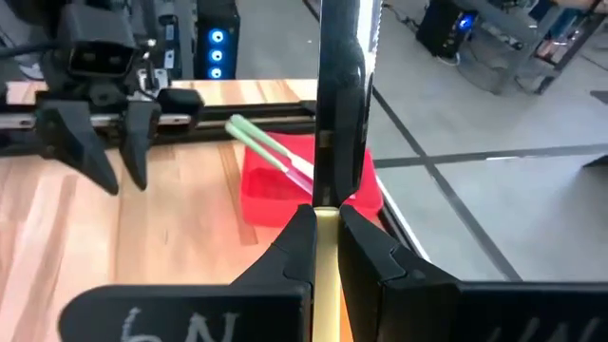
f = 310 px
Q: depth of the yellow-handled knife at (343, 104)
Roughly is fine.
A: 10 centimeters
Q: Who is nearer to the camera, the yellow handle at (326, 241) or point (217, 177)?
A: the yellow handle at (326, 241)
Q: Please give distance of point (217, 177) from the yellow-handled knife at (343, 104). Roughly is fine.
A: 39 centimeters
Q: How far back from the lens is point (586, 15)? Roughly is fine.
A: 233 centimeters
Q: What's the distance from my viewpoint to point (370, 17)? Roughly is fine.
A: 9 centimeters
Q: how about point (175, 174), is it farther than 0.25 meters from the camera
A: yep
